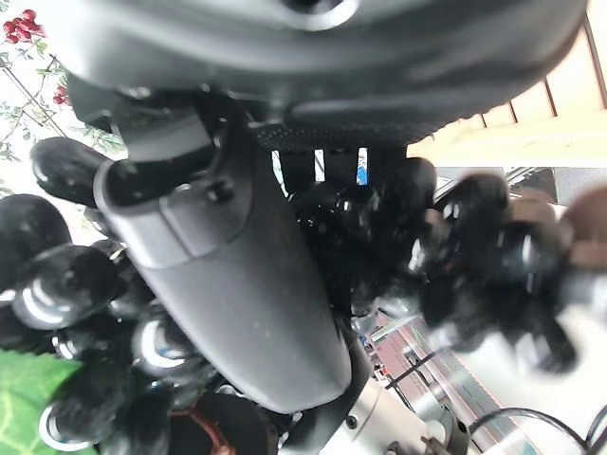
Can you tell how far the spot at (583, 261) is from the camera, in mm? 77
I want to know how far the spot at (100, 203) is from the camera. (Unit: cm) 5.4
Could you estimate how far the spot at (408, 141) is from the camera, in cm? 8.6
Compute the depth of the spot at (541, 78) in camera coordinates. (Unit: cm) 5.4
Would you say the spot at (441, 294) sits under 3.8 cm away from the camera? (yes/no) No.
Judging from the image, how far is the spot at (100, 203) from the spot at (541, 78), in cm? 8.9
